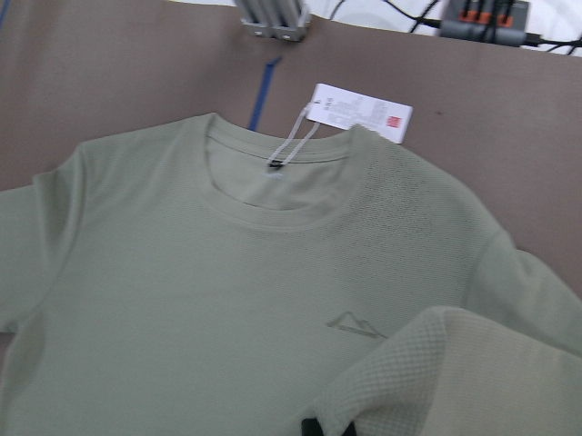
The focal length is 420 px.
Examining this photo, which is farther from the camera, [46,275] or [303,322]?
[46,275]

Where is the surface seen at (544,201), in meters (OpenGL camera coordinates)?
(0.230, 0.014, -0.383)

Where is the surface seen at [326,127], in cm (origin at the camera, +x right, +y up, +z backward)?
(3.6, 9.3, -43.9)

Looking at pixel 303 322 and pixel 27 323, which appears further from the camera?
pixel 27 323

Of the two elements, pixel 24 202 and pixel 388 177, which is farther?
pixel 24 202

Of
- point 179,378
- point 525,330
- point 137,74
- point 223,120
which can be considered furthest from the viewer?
point 137,74

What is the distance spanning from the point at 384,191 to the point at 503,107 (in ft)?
0.451

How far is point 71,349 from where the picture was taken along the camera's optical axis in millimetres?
460

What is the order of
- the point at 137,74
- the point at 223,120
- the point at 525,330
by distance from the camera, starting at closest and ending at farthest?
the point at 525,330, the point at 223,120, the point at 137,74

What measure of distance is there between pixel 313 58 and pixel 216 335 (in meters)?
0.310

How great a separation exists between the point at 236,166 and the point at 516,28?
0.339m

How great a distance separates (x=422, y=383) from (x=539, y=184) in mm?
270

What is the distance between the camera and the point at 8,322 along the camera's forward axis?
48.8 cm

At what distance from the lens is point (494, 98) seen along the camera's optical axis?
406mm

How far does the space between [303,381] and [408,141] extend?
0.837 ft

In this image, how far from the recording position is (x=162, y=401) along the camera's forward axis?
0.429 metres

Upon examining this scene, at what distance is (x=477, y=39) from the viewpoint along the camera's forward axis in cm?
46.0

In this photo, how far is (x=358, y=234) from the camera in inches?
16.34

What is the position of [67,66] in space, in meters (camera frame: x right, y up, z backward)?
(-0.282, 0.189, -0.528)

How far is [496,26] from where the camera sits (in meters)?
0.455

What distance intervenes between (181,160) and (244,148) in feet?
0.243

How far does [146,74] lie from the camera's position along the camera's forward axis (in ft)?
1.638

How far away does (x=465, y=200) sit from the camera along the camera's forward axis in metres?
0.398
